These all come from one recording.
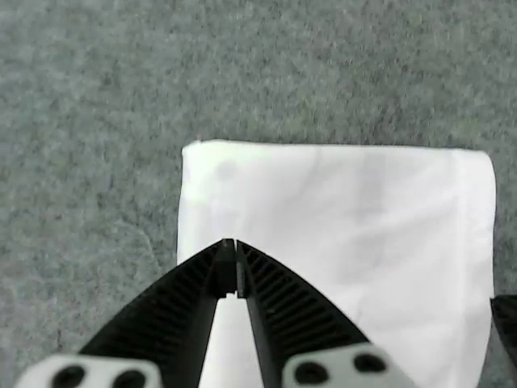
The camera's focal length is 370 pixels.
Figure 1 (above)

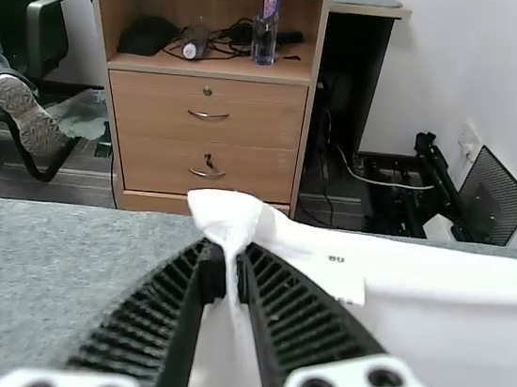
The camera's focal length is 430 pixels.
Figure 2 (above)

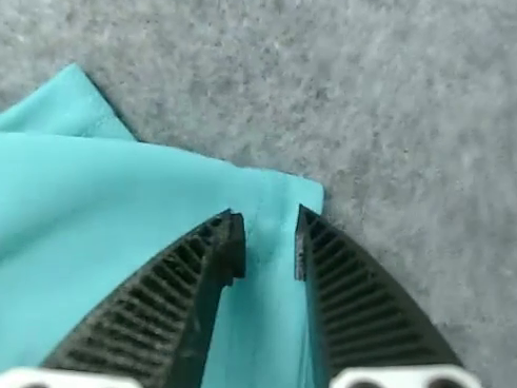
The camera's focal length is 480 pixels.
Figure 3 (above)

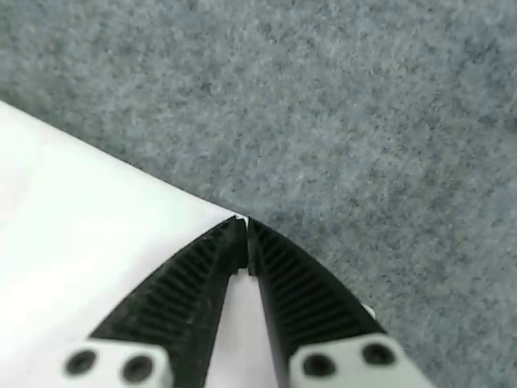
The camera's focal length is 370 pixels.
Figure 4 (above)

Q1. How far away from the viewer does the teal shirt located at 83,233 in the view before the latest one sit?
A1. 5.6 inches

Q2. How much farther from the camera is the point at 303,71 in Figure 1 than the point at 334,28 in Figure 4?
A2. 3.1 inches

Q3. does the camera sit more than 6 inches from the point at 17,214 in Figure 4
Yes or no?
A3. no

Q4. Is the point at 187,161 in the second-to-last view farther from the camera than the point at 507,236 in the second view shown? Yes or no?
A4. no

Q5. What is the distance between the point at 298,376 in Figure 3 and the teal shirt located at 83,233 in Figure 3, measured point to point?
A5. 3.0 inches

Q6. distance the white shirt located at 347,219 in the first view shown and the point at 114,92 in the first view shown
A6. 5.5 inches

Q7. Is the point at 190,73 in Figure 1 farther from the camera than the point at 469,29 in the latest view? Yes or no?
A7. yes

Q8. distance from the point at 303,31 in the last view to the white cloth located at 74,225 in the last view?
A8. 3.9 inches

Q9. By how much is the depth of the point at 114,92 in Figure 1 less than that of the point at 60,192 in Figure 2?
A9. 50.1 inches

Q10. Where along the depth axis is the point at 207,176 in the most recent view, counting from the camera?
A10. 4.9 inches

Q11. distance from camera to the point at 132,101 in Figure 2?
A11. 42.4 inches

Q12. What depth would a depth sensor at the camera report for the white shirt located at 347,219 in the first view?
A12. 7.9 inches

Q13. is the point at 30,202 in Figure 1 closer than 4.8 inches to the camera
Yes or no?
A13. no

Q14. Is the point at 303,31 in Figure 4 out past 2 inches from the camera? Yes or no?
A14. yes

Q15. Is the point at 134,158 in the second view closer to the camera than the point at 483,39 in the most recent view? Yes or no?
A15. no

